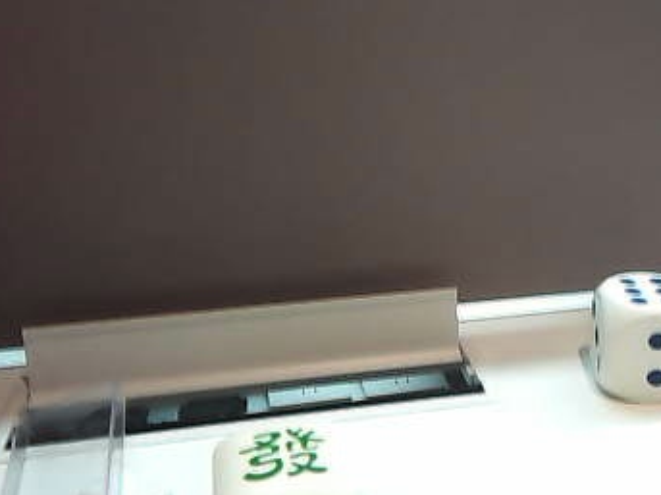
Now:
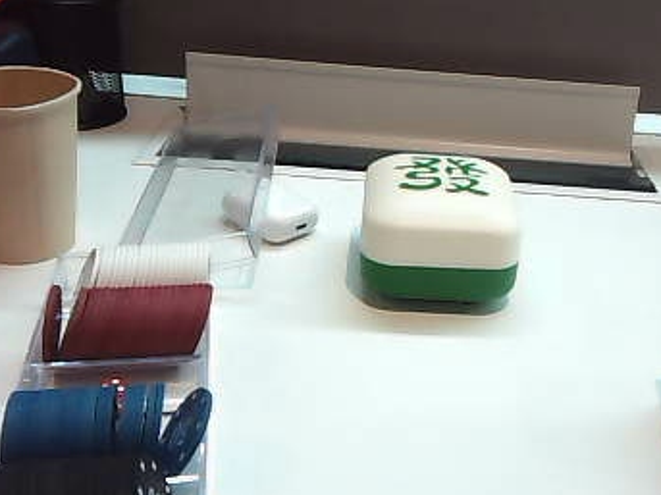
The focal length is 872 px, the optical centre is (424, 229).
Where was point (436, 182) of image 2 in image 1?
[278, 465]
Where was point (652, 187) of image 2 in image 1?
[479, 387]
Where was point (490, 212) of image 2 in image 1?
[331, 490]
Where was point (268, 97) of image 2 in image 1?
[110, 356]
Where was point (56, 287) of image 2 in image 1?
out of view
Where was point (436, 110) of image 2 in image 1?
[275, 341]
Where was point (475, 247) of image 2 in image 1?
out of view
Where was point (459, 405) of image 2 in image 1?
out of view
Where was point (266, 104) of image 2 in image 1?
[109, 364]
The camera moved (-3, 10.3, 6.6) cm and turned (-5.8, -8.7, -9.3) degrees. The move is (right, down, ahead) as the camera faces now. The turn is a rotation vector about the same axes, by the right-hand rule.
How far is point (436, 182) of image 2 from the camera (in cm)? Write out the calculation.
Same point in image 1: (278, 465)
Lens distortion: small
Corrected for the turn = (278, 465) rotated by (5.8, 8.7, 9.3) degrees = (385, 355)
Parallax in y = 355 − 182 = 173 px
Pixels from centre = 355 − 229 = 126 px
Depth = (focal length × move down − pixels from centre × move ahead) / parallax = (872 × 10.3 − 126 × 6.6) / 173 = (8981.6 − 831.6) / 173 = 8150 / 173 = 47.1 cm
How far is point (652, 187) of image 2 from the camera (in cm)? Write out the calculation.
Same point in image 1: (479, 387)
Lens distortion: small
Corrected for the turn = (479, 387) rotated by (5.8, 8.7, 9.3) degrees = (593, 317)
Parallax in y = 317 − 187 = 130 px
Pixels from centre = 317 − 229 = 88 px
Depth = (focal length × move down − pixels from centre × move ahead) / parallax = (872 × 10.3 − 88 × 6.6) / 130 = (8981.6 − 580.8) / 130 = 8400.8 / 130 = 64.6 cm
